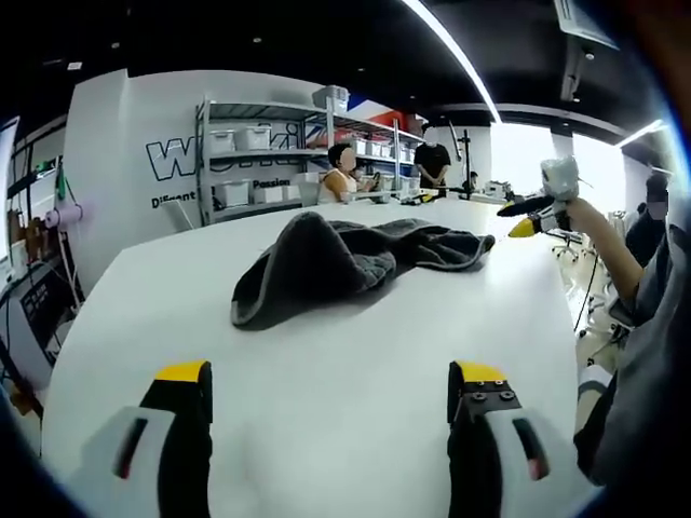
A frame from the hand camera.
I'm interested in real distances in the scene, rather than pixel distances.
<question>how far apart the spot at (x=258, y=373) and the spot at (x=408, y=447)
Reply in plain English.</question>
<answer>Somewhere around 131 mm.</answer>
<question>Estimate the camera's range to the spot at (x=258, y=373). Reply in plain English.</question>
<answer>167 mm or so.</answer>
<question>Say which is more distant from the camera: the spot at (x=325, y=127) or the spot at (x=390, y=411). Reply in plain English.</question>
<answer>It would be the spot at (x=325, y=127).</answer>
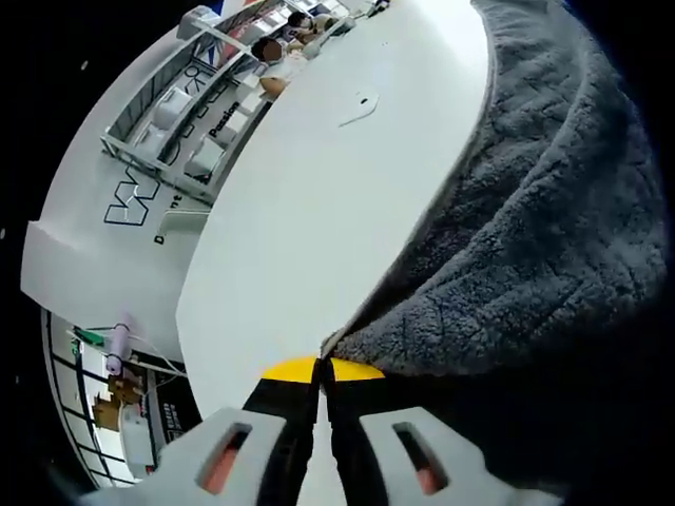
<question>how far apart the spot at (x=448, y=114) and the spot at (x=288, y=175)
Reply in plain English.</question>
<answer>Somewhere around 207 mm.</answer>
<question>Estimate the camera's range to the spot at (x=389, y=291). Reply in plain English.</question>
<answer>105 mm or so.</answer>
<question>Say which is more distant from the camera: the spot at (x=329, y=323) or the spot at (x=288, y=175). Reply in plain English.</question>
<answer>It would be the spot at (x=288, y=175).</answer>
